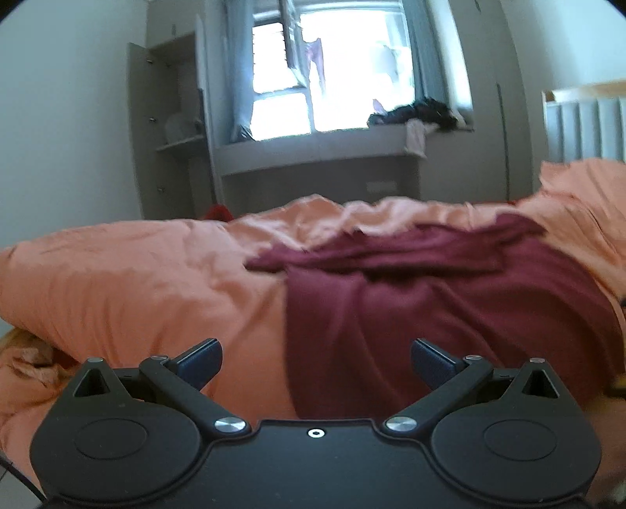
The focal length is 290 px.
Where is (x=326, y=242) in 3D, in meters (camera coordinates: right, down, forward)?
(0.021, -0.059, 0.597)

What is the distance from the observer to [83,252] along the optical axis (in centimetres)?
41.1

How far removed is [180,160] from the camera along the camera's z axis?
2146 mm

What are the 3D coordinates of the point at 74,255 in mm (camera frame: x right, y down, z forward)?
(-426, -29, 387)

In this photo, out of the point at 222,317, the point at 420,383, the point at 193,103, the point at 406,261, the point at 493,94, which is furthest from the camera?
the point at 193,103

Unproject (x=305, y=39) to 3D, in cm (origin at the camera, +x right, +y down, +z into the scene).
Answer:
(-10.1, -221.8, 217.0)

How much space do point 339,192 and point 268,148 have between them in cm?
77.6

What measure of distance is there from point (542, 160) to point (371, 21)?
200.3 centimetres

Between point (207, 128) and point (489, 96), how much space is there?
1.928 meters

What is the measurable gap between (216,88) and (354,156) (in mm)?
1116

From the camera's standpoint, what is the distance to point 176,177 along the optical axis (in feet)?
6.911

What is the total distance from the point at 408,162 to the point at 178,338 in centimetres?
205.0

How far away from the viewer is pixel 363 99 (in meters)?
2.369

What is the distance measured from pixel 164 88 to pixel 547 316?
261.9 centimetres

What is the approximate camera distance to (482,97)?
61.47 inches

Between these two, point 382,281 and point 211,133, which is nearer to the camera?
point 382,281

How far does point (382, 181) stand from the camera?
2.310 metres

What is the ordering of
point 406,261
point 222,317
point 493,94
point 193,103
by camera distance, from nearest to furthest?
point 222,317 < point 406,261 < point 493,94 < point 193,103

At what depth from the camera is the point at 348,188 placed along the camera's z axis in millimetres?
2340

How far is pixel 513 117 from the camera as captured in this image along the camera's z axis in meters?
1.585

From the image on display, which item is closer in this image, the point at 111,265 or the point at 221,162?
the point at 111,265

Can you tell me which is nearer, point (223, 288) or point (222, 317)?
point (222, 317)

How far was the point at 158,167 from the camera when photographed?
185.1 cm
